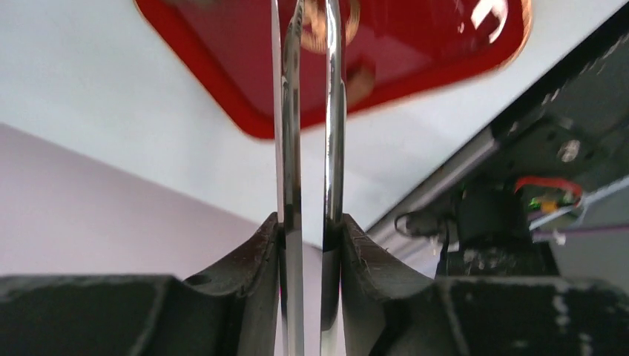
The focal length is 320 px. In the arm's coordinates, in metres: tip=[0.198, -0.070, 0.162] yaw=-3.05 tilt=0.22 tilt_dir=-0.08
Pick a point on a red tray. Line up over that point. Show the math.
Red tray: pixel (424, 44)
Where the gripper would land: (354, 57)
Offset right in the picture ≈ 0.051 m
Offset up in the picture ≈ 0.015 m
Picture right, in the arm's axes = (cos(yaw), sin(yaw)) = (cos(-3.05), sin(-3.05)) = (-0.996, -0.091)
Picture up, in the arm's axes = (-sin(yaw), cos(yaw)) = (0.091, -0.996)
Move = offset right * picture right + offset up * picture up = 0.051 * (-0.996, -0.091) + 0.015 * (0.091, -0.996) = (-0.049, -0.020) m
Target = tip + move = (0.198, -0.070) + (-0.049, -0.020) = (0.149, -0.090) m
Length of the move = sqrt((-0.049)^2 + (-0.020)^2) = 0.053 m
Lined up before the move (within 0.02 m)? 0.053 >= 0.02, so no
